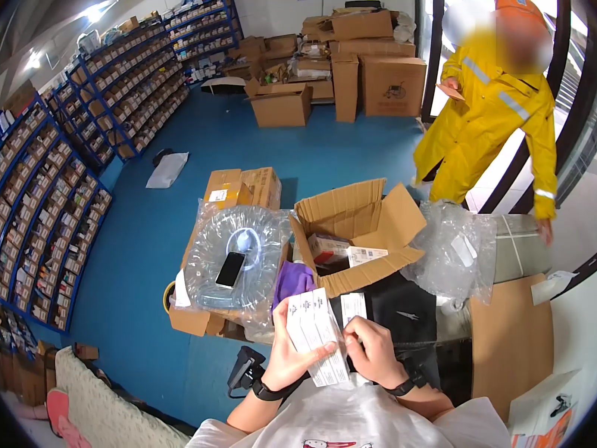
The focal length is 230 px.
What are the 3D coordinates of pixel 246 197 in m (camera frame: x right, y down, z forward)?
(-0.300, -0.151, 1.297)

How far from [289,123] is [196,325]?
7.375 feet

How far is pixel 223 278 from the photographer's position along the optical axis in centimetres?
74.7

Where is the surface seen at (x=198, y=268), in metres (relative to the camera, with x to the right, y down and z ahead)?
(-0.358, 0.161, 0.761)

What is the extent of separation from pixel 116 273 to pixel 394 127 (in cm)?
321.0

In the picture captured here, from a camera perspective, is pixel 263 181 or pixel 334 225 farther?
pixel 263 181

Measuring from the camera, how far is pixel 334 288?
51.6 centimetres

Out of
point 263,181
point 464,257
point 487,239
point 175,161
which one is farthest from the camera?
point 175,161

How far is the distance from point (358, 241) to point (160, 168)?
2277 millimetres

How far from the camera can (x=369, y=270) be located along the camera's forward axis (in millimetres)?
531

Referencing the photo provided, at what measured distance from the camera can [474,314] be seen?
0.58 m

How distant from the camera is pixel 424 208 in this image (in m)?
0.70

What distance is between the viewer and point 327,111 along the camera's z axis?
2381mm

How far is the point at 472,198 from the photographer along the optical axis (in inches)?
62.26

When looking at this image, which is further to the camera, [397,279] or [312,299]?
[397,279]

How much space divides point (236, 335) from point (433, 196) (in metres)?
1.40

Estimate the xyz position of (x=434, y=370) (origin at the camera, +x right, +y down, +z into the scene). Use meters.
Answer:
(0.202, 0.223, 0.246)

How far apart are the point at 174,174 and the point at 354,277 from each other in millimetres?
2365

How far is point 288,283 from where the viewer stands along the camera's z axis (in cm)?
76.5

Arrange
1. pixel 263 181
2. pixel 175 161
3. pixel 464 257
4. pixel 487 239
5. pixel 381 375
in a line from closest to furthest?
pixel 381 375, pixel 464 257, pixel 487 239, pixel 263 181, pixel 175 161

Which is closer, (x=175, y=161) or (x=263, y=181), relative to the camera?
(x=263, y=181)

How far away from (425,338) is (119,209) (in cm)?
285.0

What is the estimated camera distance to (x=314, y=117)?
2.45 metres
